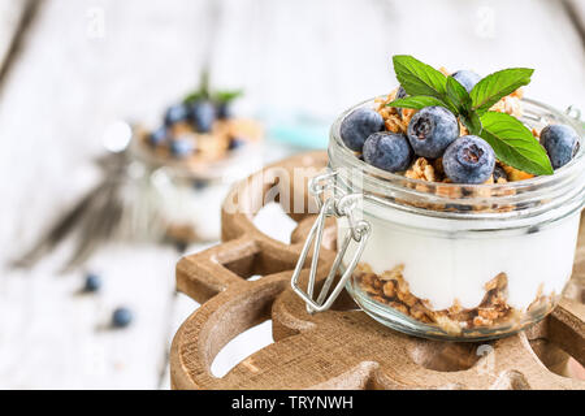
So how far away from us is the mint sprig located at x=476, y=108 in this picture in centimeters?
39 centimeters

Is the metal wire bail clasp located at x=316, y=238 more distant from the camera than 30 centimeters?
yes

Camera-to-blueberry located at x=432, y=131 range in centimeters?
38 centimeters

camera to the pile of blueberries on top located at x=442, y=141 distance pls
Report lengths in centimeters.
38 centimeters

Going by depth from the camera, is the spot at pixel x=302, y=168 the nearer one relative to the spot at pixel x=351, y=204?
no

distance camera the white yogurt layer located at x=468, y=258
Report lengths in centimeters.
39 centimeters

What is the true 3D distance from the blueberry located at x=432, y=131 to the spot at pixel x=476, y=222 in centimeters?
3 centimeters

please estimate depth for the spot at pixel x=476, y=222
Report lengths in centimeters.
38 centimeters

